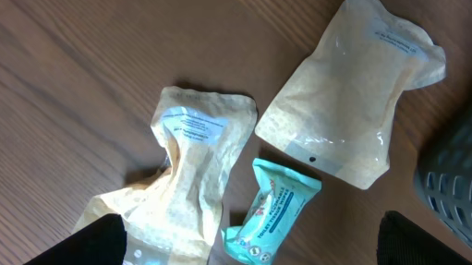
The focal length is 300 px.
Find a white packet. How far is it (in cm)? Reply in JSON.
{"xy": [376, 58], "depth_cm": 32.6}
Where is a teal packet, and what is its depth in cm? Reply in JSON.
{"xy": [253, 240], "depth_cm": 32.4}
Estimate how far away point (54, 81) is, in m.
0.368
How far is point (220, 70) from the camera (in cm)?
37.1
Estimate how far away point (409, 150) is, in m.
0.371
